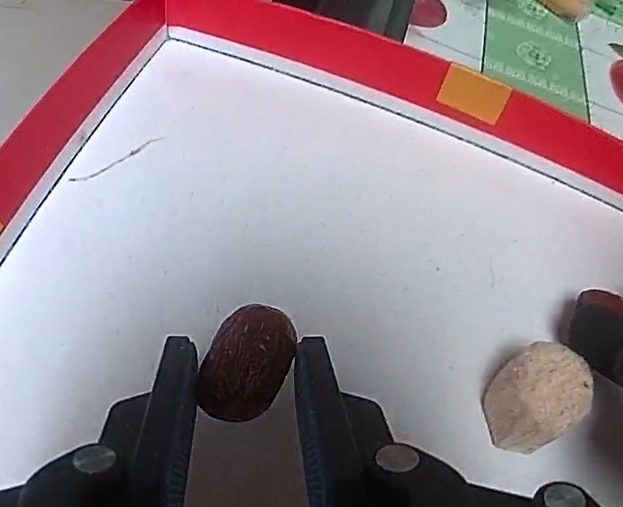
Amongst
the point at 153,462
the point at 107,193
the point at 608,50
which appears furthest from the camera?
the point at 608,50

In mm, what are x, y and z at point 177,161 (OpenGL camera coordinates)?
(-44, 30, -176)

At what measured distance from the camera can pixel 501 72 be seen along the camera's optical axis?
0.247 meters

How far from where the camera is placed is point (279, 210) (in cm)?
17.4

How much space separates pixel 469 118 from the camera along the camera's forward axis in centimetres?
19.6

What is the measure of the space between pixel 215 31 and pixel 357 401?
0.155 m

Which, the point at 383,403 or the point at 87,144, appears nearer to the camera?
the point at 383,403

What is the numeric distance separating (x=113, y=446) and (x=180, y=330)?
0.228 ft

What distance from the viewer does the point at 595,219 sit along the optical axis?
0.196 metres

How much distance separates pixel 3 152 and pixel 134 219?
0.045 meters

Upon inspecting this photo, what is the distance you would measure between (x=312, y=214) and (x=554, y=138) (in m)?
0.097

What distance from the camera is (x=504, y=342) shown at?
164mm

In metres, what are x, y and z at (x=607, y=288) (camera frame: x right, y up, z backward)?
(0.108, -0.014, -0.182)

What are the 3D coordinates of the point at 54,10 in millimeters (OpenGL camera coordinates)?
(-716, 683, -1341)

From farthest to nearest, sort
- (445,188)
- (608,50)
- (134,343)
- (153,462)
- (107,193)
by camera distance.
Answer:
1. (608,50)
2. (445,188)
3. (107,193)
4. (134,343)
5. (153,462)

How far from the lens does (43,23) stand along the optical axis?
1.310 m

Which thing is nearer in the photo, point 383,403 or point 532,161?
point 383,403

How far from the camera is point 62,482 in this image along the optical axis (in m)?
0.068

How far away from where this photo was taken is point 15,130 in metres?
0.138

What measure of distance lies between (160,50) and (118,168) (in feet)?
0.191

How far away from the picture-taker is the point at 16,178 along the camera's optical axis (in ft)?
0.472

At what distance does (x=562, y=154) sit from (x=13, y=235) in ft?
0.634

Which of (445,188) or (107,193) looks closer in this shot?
(107,193)
